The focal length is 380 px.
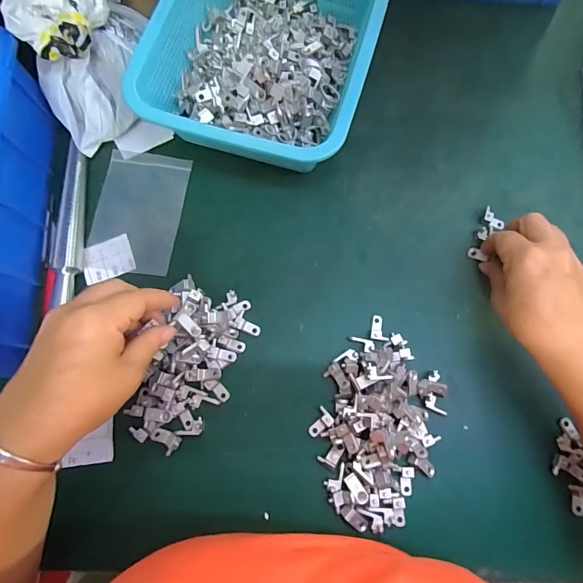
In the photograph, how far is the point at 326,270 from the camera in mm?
358

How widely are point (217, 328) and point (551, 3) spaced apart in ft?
1.727

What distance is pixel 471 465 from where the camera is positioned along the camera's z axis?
0.312 meters

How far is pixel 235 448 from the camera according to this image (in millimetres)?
327

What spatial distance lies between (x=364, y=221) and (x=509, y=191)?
0.157 m

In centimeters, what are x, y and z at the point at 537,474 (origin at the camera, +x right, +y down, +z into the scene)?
(21.0, 15.5, 30.5)

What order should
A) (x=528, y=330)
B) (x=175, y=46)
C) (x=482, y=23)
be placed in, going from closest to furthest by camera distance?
(x=528, y=330) → (x=175, y=46) → (x=482, y=23)

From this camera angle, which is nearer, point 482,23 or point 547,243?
point 547,243

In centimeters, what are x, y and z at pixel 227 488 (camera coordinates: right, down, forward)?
(-5.1, 16.2, 32.1)

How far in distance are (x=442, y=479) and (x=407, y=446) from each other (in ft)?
0.147

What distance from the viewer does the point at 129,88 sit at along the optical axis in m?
0.325

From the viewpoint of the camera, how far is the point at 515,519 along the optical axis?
0.300m

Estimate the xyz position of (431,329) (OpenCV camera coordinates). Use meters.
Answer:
(0.131, 0.035, 0.340)

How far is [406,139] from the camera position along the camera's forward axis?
0.382 meters

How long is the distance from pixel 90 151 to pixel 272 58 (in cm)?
19.5

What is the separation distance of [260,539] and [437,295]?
0.797ft

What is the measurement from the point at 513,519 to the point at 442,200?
0.292m

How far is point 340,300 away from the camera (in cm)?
35.0

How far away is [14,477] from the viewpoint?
22.1 cm

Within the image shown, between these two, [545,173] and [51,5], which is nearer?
[51,5]

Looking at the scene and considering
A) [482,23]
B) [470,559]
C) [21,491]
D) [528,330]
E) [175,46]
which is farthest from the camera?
[482,23]

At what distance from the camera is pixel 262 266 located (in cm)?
36.3

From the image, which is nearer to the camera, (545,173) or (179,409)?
(179,409)
